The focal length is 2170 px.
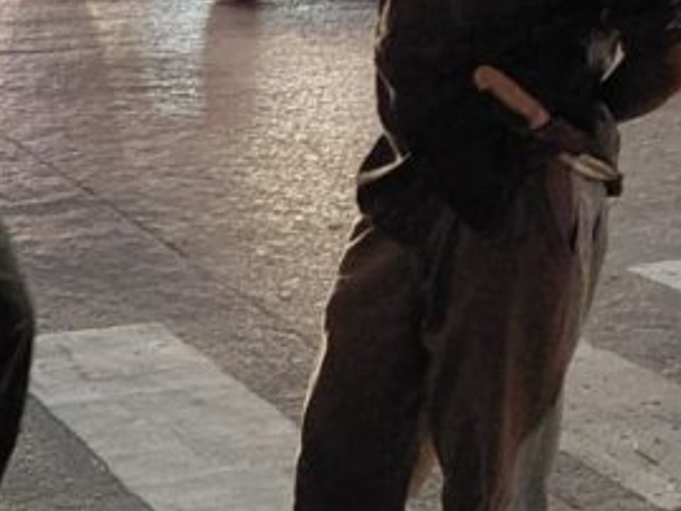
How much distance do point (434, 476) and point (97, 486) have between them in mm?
819

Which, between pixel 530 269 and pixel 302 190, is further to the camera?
pixel 302 190

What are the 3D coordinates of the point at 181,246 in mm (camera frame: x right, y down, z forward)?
(-520, -29, 7076)

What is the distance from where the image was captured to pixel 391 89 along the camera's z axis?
3640 millimetres

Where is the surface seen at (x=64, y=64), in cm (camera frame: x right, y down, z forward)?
(-126, -87, 988)

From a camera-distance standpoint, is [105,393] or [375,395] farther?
[105,393]

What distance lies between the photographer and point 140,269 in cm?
683

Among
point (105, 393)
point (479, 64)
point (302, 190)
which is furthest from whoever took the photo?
point (302, 190)

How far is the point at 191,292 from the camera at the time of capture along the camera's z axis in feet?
21.7

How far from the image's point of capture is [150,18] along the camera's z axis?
11.1m

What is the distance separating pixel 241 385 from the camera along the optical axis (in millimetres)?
5796

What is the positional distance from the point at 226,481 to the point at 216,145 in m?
3.49

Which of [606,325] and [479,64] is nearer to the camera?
[479,64]

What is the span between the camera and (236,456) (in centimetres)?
527

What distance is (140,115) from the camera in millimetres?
8919

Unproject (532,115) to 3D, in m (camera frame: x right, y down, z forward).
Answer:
(0.30, -0.22, 3.47)

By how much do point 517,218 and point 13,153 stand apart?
4973 millimetres

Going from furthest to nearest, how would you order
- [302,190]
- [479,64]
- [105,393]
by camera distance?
[302,190], [105,393], [479,64]

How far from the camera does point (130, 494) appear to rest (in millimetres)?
5016

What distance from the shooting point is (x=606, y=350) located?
245 inches

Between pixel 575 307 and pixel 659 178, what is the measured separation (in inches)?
182

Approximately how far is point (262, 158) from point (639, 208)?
4.78ft

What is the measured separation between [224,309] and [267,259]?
56cm
